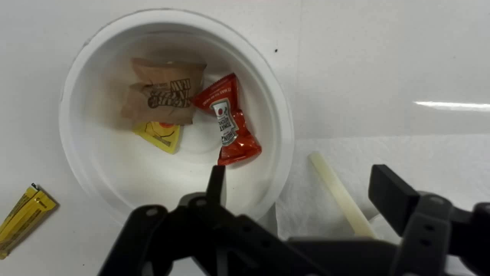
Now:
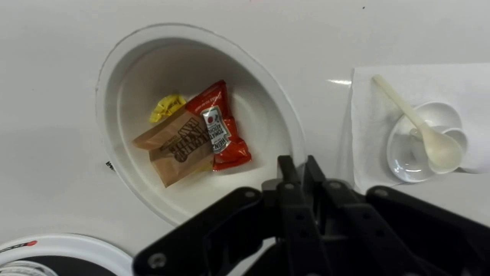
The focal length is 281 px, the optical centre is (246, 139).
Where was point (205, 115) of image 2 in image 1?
moved
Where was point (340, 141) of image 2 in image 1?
hidden
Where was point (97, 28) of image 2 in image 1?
out of view
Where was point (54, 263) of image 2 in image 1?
out of view
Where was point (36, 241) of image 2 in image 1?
out of view
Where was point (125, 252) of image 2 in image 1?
out of view
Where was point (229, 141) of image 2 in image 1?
moved
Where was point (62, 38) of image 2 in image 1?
out of view
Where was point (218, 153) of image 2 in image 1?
moved
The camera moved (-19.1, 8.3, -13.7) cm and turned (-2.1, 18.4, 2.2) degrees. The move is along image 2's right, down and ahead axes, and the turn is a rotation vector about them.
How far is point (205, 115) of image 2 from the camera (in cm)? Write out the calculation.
Same point in image 1: it moved, so can't triangulate
Depth by eye ~ 22.9 cm
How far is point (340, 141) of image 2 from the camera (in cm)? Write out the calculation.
Same point in image 1: hidden, so can't triangulate
Depth by eye ~ 38.5 cm
